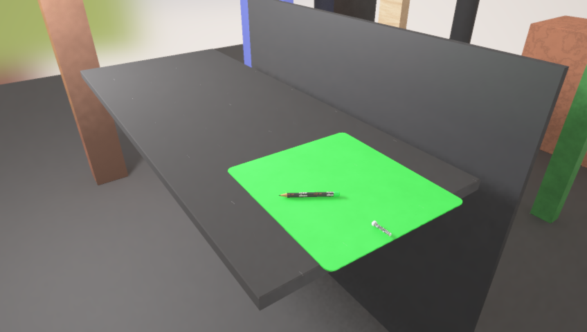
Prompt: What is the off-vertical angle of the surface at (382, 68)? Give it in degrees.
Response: 0 degrees

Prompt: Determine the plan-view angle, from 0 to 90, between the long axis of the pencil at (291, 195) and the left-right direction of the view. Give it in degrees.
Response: 2 degrees

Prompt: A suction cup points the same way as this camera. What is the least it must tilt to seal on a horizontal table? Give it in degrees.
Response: 59 degrees

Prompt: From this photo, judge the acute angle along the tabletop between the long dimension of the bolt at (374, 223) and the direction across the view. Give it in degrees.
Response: 53 degrees

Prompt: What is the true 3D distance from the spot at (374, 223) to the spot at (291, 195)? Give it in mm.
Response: 165 mm

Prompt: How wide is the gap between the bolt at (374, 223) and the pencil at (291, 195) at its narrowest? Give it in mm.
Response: 96 mm

